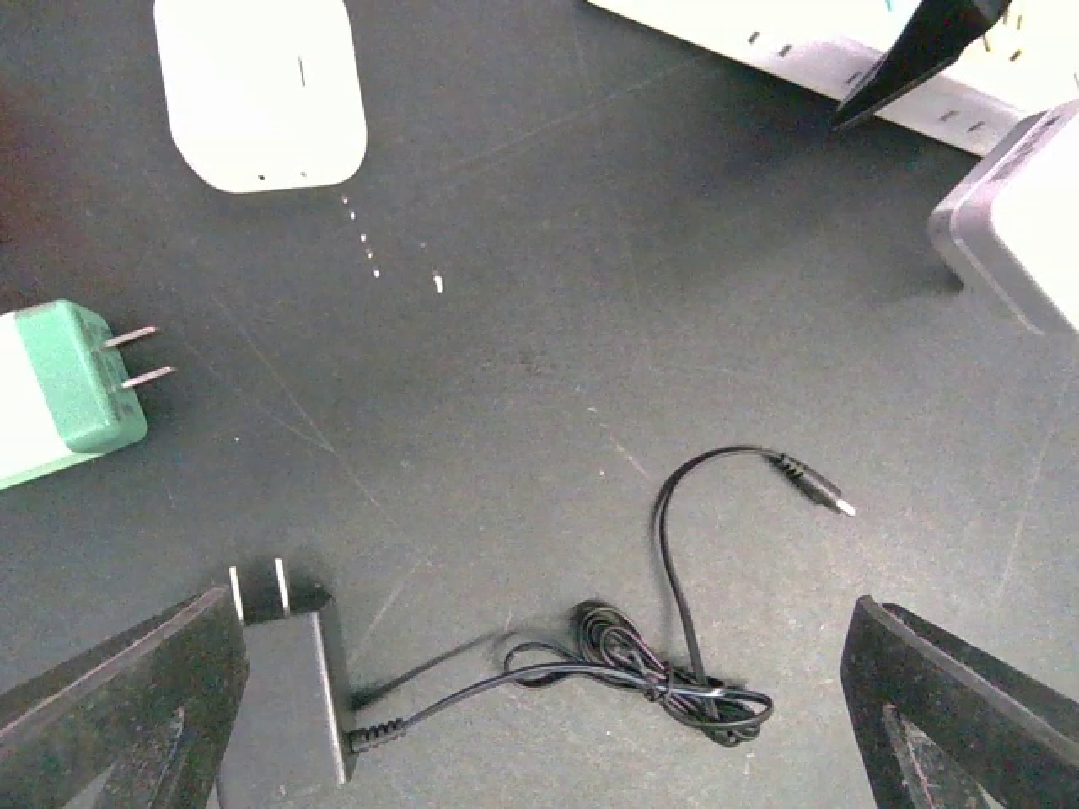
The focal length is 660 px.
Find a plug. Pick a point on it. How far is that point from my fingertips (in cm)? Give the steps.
Where the fingertips would meet: at (545, 637), depth ≈ 9.6 cm
Plug: at (69, 403), depth ≈ 17.4 cm
Ahead = object depth − fingertip depth = 17.4 − 9.6 = 7.8 cm
Right of the fingertips ≈ -12.6 cm
Down from the fingertips ≈ -3.5 cm
Total distance = √(ahead² + right² + down²) = √(7.8² + (-12.6)² + (-3.5)²) = 15.2 cm
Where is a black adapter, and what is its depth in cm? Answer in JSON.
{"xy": [287, 750], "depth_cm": 17.6}
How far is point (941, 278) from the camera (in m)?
0.26
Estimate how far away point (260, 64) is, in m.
0.20
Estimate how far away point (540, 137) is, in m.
0.24
